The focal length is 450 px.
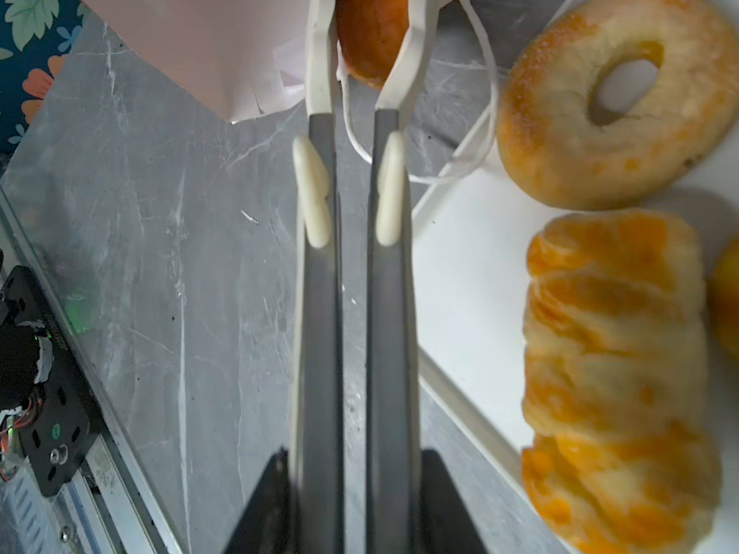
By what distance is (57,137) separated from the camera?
1.468ft

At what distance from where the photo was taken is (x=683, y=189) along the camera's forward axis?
0.19m

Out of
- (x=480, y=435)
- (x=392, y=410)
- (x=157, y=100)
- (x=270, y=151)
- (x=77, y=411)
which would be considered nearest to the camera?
(x=392, y=410)

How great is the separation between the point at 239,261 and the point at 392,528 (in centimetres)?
25.5

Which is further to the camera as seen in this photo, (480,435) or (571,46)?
(480,435)

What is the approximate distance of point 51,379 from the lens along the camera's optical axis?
36.4 cm

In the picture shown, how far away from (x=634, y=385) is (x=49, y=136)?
1.838 feet

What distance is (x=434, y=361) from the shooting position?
231mm

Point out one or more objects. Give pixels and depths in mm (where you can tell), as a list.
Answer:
- braided roll (614, 373): 155 mm
- ring doughnut (560, 112)
- thin cord handle (493, 90)
- white tray (469, 304): 226 mm

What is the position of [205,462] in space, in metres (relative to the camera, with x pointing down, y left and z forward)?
(0.109, 0.105, 0.295)

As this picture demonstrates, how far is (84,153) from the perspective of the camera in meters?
0.42

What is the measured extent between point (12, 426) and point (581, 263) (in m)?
0.45

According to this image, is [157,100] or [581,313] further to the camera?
[157,100]

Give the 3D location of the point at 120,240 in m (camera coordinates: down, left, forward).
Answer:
(-0.031, 0.213, 0.371)

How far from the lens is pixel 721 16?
16.4 cm

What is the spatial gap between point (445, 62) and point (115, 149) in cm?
31.5

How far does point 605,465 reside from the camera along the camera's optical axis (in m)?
0.15

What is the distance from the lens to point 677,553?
0.494 ft
